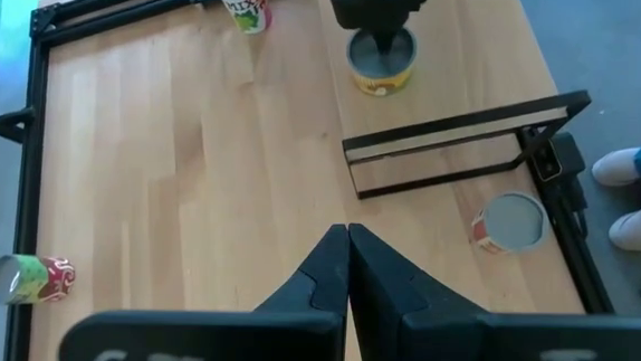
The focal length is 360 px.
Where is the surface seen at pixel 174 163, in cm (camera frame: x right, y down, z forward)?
(-22.3, -2.6, 54.4)

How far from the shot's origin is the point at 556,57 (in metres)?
1.335

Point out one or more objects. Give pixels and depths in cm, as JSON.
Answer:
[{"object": "shelf", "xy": [452, 140], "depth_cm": 31.7}, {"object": "yellow-sided can", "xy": [380, 64], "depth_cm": 33.6}]

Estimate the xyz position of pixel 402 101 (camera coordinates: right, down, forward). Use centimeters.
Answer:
(7.9, -7.7, 35.2)

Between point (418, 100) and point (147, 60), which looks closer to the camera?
point (418, 100)

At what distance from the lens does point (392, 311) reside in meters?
0.063

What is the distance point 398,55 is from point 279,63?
0.902 feet

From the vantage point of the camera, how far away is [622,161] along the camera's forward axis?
1076mm

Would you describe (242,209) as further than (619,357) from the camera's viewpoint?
Yes

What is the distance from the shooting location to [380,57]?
338mm

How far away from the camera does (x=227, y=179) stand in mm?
523

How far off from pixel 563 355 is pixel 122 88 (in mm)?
694

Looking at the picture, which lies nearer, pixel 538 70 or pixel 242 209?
pixel 538 70

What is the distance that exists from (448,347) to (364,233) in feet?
0.182

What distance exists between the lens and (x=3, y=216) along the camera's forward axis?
1.573 metres

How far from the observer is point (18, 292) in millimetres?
442

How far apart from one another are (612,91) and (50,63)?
1.636m

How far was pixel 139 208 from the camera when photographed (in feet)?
1.749
